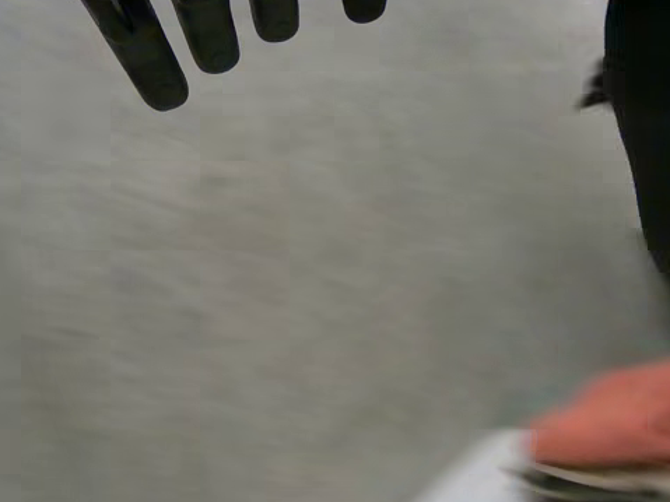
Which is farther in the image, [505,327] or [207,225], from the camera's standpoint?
[505,327]

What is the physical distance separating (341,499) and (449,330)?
0.36 m

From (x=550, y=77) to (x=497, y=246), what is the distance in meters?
0.70

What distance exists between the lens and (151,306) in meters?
0.70

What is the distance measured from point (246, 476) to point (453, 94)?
35.93 inches

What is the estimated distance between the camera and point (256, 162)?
858 mm

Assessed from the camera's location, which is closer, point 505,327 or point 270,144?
point 270,144

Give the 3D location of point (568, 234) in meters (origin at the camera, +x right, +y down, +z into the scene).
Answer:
(0.603, -0.043, 1.372)

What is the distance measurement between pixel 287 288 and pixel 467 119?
0.67m

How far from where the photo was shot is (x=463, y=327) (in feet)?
3.39

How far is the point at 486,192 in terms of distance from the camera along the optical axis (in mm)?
1200

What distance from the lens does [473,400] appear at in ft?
3.25

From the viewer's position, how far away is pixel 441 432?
92.4cm

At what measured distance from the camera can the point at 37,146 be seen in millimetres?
677

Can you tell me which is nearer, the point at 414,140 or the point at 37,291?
the point at 37,291

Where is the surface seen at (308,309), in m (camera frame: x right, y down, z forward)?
(-0.039, 0.088, 0.838)

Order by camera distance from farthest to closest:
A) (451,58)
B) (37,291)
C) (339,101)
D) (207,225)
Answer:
(451,58) > (339,101) > (207,225) > (37,291)

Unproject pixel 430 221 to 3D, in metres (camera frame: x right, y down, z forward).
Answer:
(0.186, -0.058, 1.058)

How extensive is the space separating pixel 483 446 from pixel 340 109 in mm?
646

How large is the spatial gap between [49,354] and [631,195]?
1.67 meters

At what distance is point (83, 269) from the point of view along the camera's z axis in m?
0.67

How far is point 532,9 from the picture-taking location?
1.63 m

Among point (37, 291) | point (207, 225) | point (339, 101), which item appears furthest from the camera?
point (339, 101)
